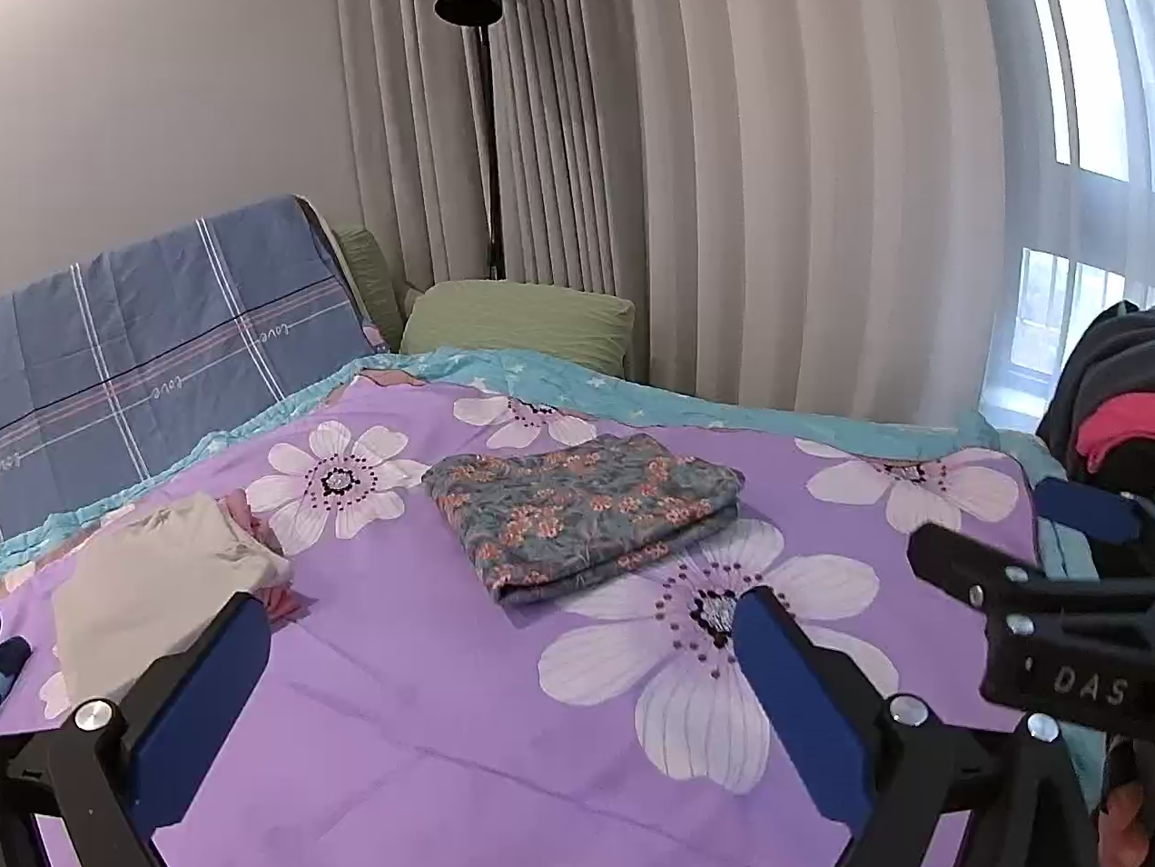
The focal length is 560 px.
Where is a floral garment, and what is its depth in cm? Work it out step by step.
Pixel: (555, 523)
Edge pixels: (457, 534), (738, 497)
Apparent size = sqrt((738 - 457)**2 + (534 - 497)**2) = 283 px
Real size ~ 22.9 cm
Distance from the camera = focal length * real size / apparent size = 560 * 22.9 / 283 = 45.3 cm
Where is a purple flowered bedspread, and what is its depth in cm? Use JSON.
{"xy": [545, 814], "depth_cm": 24.2}
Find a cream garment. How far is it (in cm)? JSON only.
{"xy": [156, 576], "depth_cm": 42.7}
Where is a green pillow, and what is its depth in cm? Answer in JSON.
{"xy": [468, 313], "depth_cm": 117.7}
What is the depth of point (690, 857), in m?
0.209
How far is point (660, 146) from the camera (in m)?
0.956
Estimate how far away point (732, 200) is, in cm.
93.0
